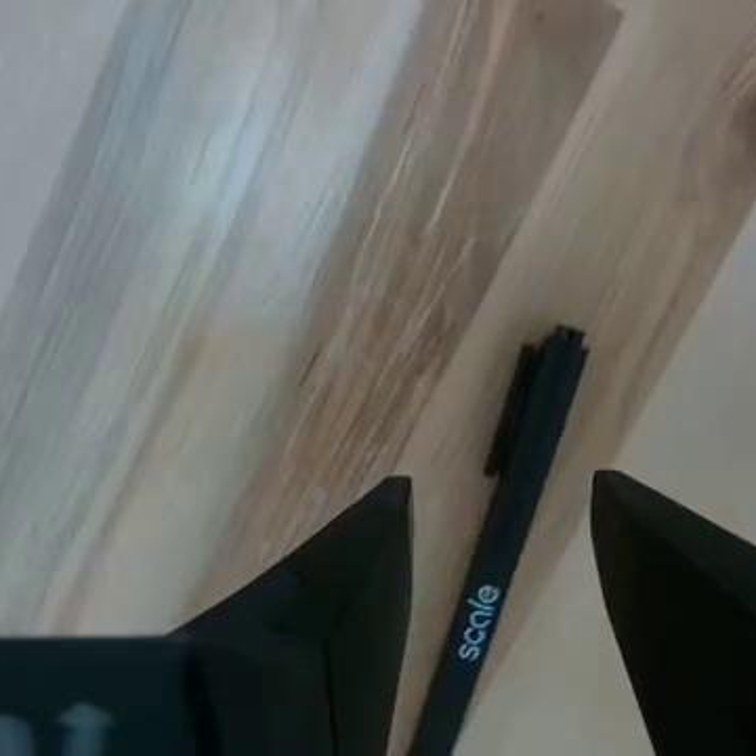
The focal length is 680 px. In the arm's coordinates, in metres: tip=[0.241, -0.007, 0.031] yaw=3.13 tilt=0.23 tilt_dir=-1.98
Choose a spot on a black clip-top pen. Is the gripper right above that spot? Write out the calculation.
Black clip-top pen: at (544, 385)
Going straight down, the gripper lands at: (464, 443)
Error right in the image ≈ 0.017 m
Error up in the image ≈ 0.014 m
Image right, in the arm's axes = (cos(yaw), sin(yaw)) = (cos(3.13), sin(3.13)) = (-1.000, 0.012)
Image up, in the arm's axes = (-sin(yaw), cos(yaw)) = (-0.012, -1.000)
Move = error right × image right + error up × image up = 0.017 × (-1.000, 0.012) + 0.014 × (-0.012, -1.000) = (-0.017, -0.014) m
New position = tip + move = (0.241, -0.007) + (-0.017, -0.014) = (0.224, -0.021) m
Length of the move = √((-0.017)² + (-0.014)²) = 0.022 m
Lined up (within 0.02 m)? 0.022 ≥ 0.02, so no
